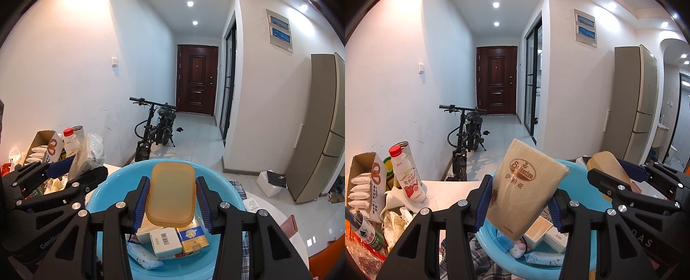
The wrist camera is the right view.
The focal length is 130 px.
(1) How much farther than the tan Saizeriya napkin pack at (526,190) is pixel (408,191) from the camera (m)?
Solution: around 0.179 meters
(2) What is the distance between the camera and pixel (475,206) (m)?
Solution: around 0.072 meters
(3) how far away is the strawberry milk bottle at (406,174) from the camera in this shot
In m, please.
Solution: around 0.260 meters
(4) Estimate the distance between the camera and the blue basin at (582,179). In m, please.
Solution: around 0.307 meters
(5) How far does the camera sit from pixel (436,146) (m)?
Solution: around 1.279 meters
(6) Which lies at the greater depth: pixel (503,127) or pixel (437,156)?
Solution: pixel (503,127)
(7) The tan Saizeriya napkin pack at (526,190) from the blue basin at (582,179), distance (m)?
Solution: around 0.277 meters
(8) Report the depth value at pixel (514,127). In m, please.
Solution: around 3.058 meters
